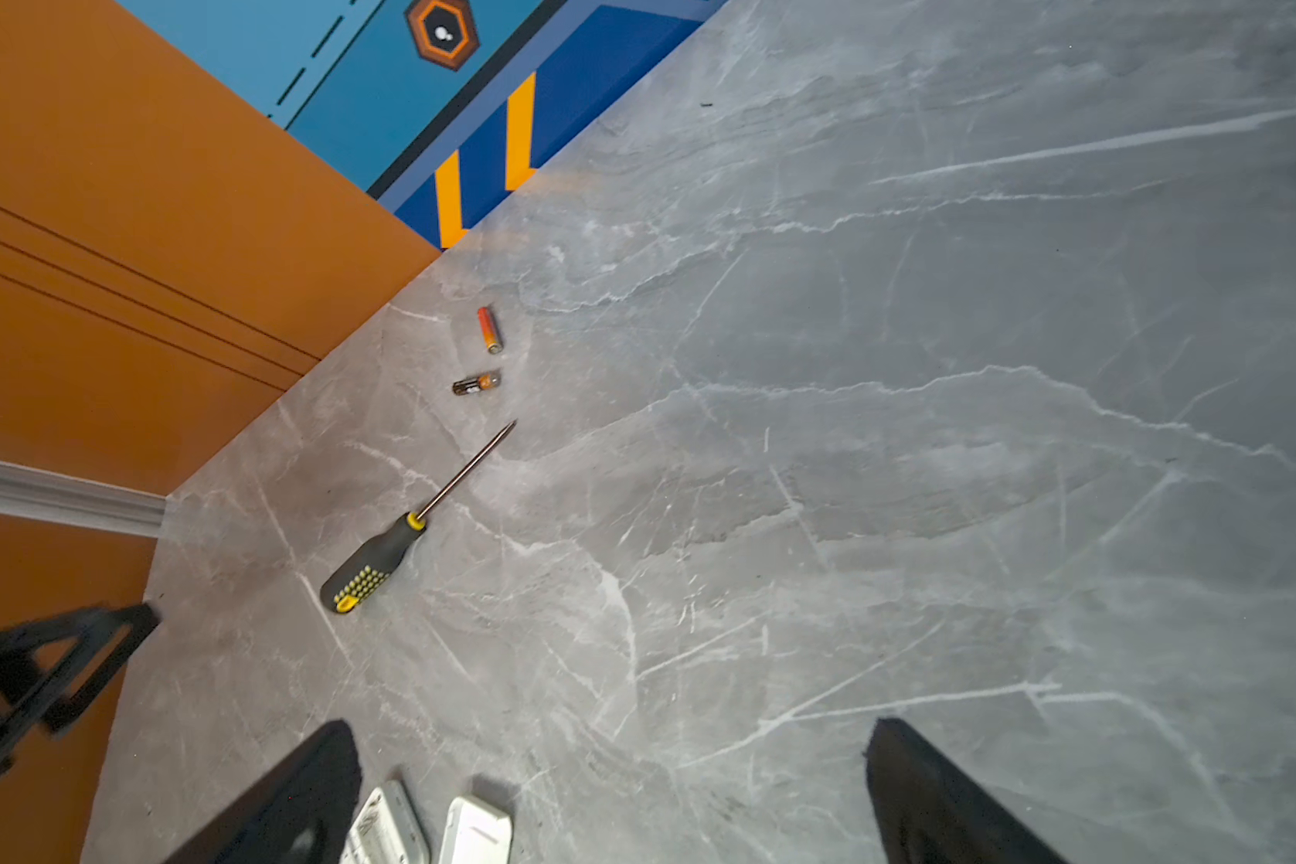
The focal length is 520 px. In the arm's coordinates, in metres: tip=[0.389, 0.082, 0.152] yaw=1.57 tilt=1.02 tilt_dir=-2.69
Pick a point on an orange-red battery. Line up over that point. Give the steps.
Orange-red battery: pixel (485, 314)
Going straight down, the gripper lands at: (816, 714)
Error right in the image ~ -0.202 m
Error up in the image ~ 0.255 m
Image right, in the arm's axes = (cos(yaw), sin(yaw)) = (cos(1.57), sin(1.57)) = (0.001, 1.000)
Image up, in the arm's axes = (-sin(yaw), cos(yaw)) = (-1.000, 0.001)
Move = error right * image right + error up * image up = -0.202 * (0.001, 1.000) + 0.255 * (-1.000, 0.001) = (-0.255, -0.202) m
Target = tip + move = (0.389, 0.082) + (-0.255, -0.202) = (0.134, -0.120) m
Distance to move = sqrt((-0.255)**2 + (-0.202)**2) = 0.325 m
Lined up before moving (within 0.02 m)? 0.325 >= 0.02, so no
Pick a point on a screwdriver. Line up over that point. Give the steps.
Screwdriver: pixel (377, 558)
Going straight down, the gripper lands at: (816, 714)
Error right in the image ~ -0.287 m
Error up in the image ~ 0.090 m
Image right, in the arm's axes = (cos(yaw), sin(yaw)) = (cos(1.57), sin(1.57)) = (0.001, 1.000)
Image up, in the arm's axes = (-sin(yaw), cos(yaw)) = (-1.000, 0.001)
Move = error right * image right + error up * image up = -0.287 * (0.001, 1.000) + 0.090 * (-1.000, 0.001) = (-0.090, -0.287) m
Target = tip + move = (0.389, 0.082) + (-0.090, -0.287) = (0.299, -0.205) m
Distance to move = sqrt((-0.090)**2 + (-0.287)**2) = 0.301 m
Lined up before moving (within 0.02 m)? 0.301 >= 0.02, so no
